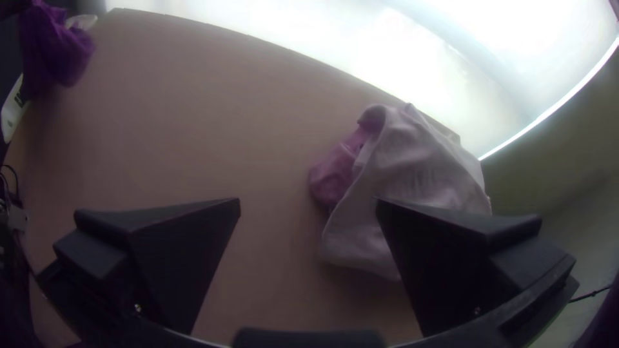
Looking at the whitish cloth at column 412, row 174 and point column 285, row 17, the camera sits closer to the whitish cloth at column 412, row 174.
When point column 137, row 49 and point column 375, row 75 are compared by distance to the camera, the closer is point column 137, row 49.
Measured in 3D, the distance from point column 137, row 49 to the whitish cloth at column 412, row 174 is 62.1 centimetres.
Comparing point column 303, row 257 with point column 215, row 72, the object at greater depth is point column 215, row 72.
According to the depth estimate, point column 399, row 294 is 29.5 centimetres from the camera.
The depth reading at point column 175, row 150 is 31.1 centimetres.
